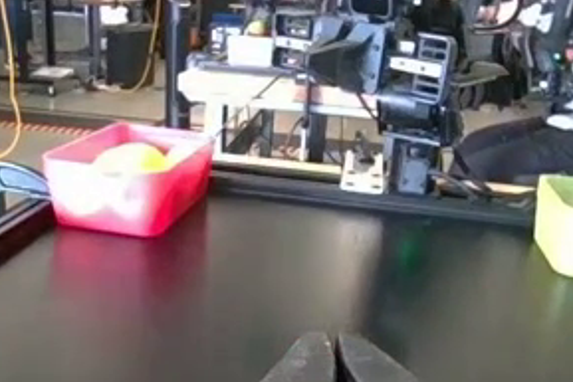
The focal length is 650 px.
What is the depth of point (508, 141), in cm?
171.1
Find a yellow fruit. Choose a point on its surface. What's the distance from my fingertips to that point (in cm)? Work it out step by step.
Where the fingertips would meet: pixel (339, 367), depth ≈ 11.0 cm
Yellow fruit: pixel (127, 153), depth ≈ 71.0 cm
Forward = object depth - fingertip depth = 71.0 - 11.0 = 60.0 cm
Right of the fingertips ≈ -17.8 cm
Down from the fingertips ≈ -13.1 cm
Total distance = √(forward² + right² + down²) = √(60.0² + (-17.8)² + (-13.1)²) = 63.9 cm
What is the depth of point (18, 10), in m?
4.938
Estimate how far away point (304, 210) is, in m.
0.725
